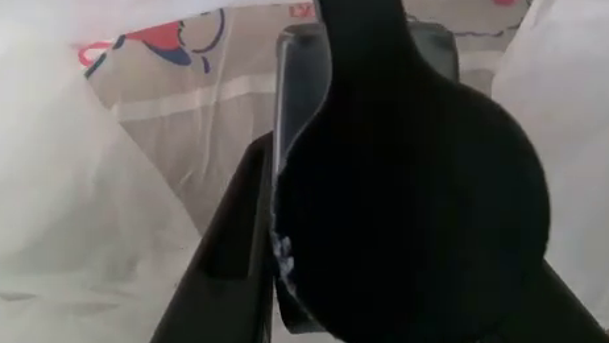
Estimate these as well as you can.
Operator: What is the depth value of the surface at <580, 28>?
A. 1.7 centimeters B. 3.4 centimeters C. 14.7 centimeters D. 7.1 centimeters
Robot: C.
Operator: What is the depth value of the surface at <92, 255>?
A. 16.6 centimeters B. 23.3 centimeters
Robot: A.
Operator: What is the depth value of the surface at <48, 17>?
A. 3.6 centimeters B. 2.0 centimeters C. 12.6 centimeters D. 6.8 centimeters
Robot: C.
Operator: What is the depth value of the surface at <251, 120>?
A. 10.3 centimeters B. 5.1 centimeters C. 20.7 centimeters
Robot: C.
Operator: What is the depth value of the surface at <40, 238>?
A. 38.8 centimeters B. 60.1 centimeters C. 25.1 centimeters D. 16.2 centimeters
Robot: D.
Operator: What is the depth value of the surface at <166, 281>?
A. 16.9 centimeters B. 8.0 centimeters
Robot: A.
